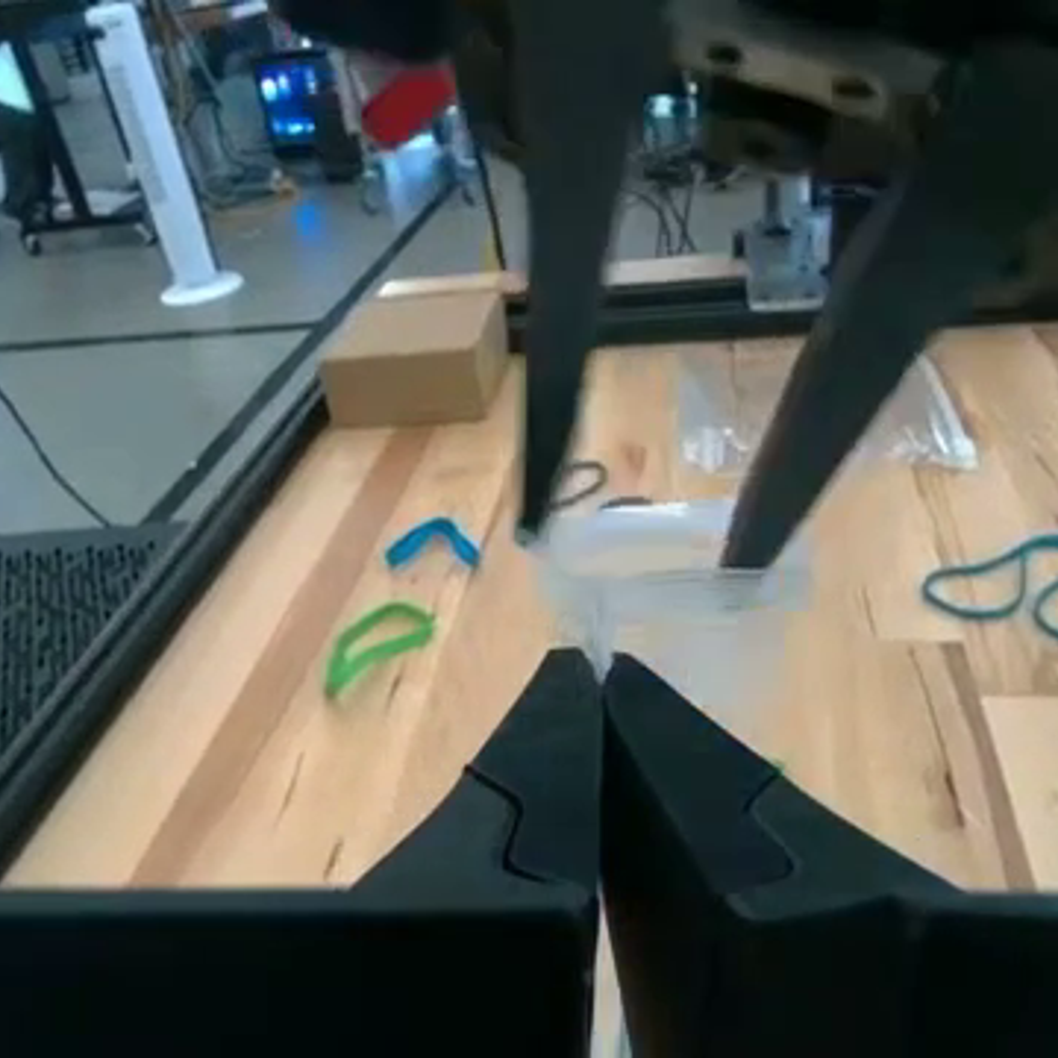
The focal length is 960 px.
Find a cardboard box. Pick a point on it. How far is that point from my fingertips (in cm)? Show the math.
Where the fingertips would meet: at (598, 704), depth ≈ 11.0 cm
Cardboard box: at (415, 365), depth ≈ 60.2 cm
Ahead = object depth - fingertip depth = 60.2 - 11.0 = 49.2 cm
Right of the fingertips ≈ -7.0 cm
Down from the fingertips ≈ -12.8 cm
Total distance = √(ahead² + right² + down²) = √(49.2² + (-7.0)² + (-12.8)²) = 51.3 cm
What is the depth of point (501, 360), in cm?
66.2
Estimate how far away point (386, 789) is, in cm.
36.7
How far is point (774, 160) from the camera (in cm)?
15.8
